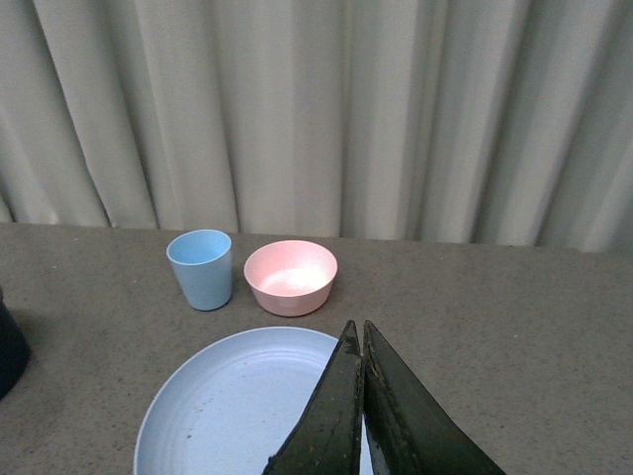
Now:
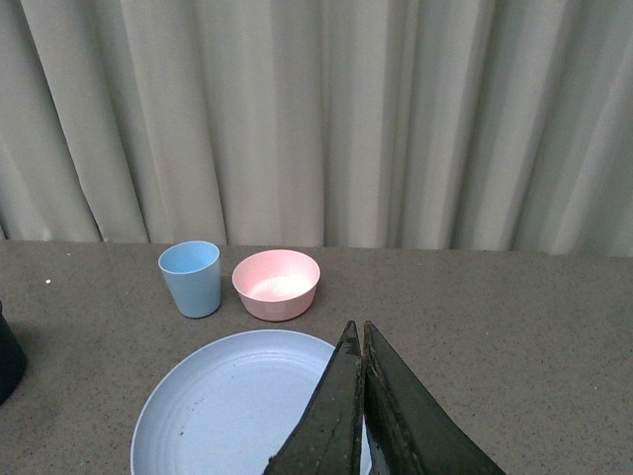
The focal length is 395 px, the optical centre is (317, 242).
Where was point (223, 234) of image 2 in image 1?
[235, 221]
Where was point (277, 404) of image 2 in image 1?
[290, 407]
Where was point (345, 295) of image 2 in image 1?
[363, 290]
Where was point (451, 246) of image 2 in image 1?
[475, 240]
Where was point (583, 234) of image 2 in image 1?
[618, 231]
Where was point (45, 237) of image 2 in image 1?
[53, 220]
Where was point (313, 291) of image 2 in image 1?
[329, 286]
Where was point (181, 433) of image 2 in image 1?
[188, 436]
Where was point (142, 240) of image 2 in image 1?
[152, 226]
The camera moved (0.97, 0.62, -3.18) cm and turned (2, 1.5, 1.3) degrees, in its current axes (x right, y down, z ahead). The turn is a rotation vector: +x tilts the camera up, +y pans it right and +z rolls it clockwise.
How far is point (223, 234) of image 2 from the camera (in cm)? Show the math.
Same point in image 1: (235, 221)
Lens distortion: small
Without the rotation = (235, 221) rotated by (-2, -1.5, -1.3) degrees = (224, 237)
Disparity in y = 237 - 234 = 3 px, too small to triangulate
Depth by eye ≈ 68.9 cm
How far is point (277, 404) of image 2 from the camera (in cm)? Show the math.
Same point in image 1: (290, 407)
Lens distortion: small
Without the rotation = (290, 407) rotated by (-2, -1.5, -1.3) degrees = (283, 424)
Disparity in y = 424 - 404 = 20 px
Pixels from centre = 424 - 242 = 182 px
Depth = (focal length × move down - pixels from centre × move ahead) / disparity = (395 × 0.62 - 182 × (-3.18)) / 20 = (244.9 - (-578.76)) / 20 = 823.66 / 20 = 41.2 cm
